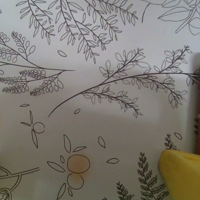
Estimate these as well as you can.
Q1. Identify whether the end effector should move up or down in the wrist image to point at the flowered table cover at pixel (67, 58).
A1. up

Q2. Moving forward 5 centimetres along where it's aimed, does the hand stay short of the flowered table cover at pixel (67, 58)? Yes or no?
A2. no

